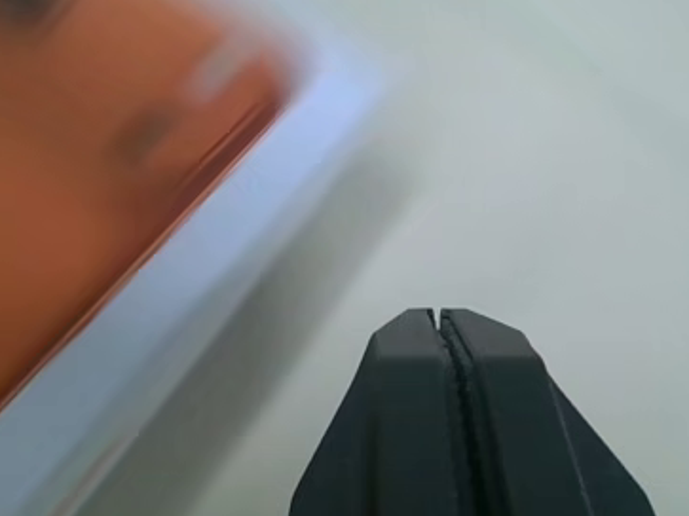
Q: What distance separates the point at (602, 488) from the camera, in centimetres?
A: 6.5 centimetres.
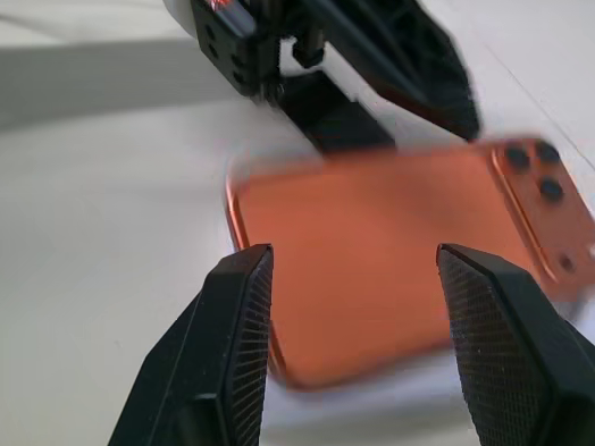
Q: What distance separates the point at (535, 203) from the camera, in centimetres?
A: 17.5 centimetres.
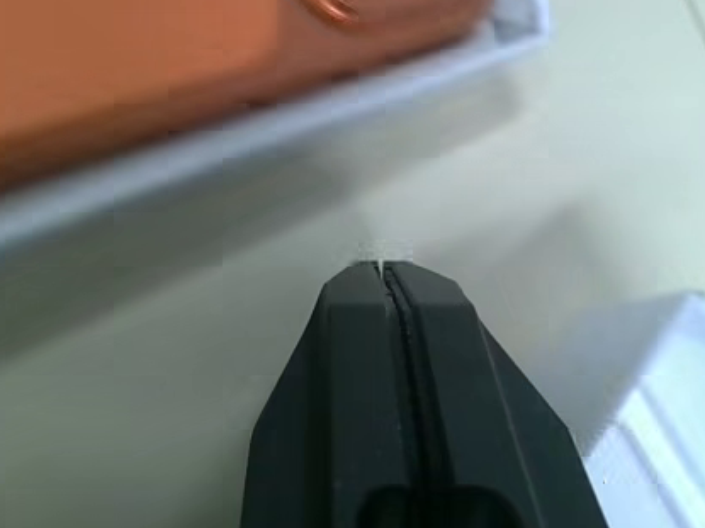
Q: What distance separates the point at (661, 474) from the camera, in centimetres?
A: 13.5 centimetres.
